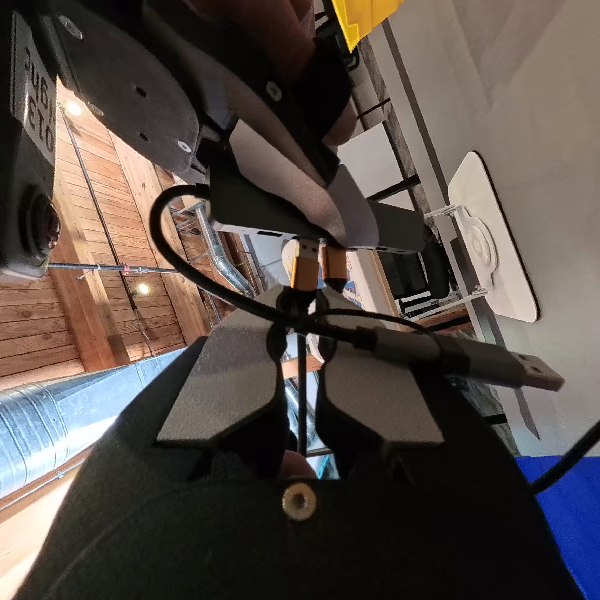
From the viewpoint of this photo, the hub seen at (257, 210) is 5.1 in away.
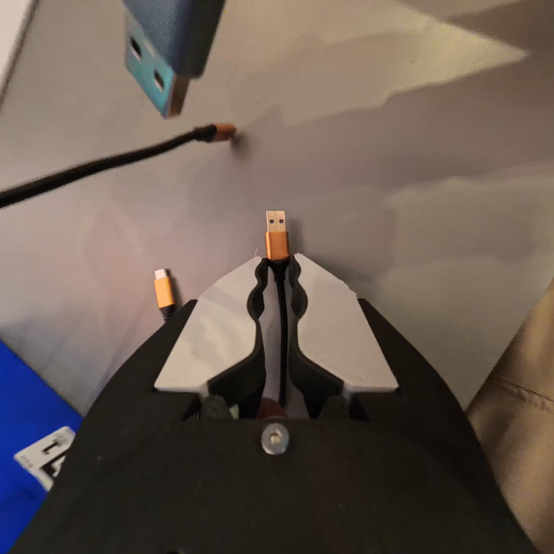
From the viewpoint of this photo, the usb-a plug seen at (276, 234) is 5.4 in away.
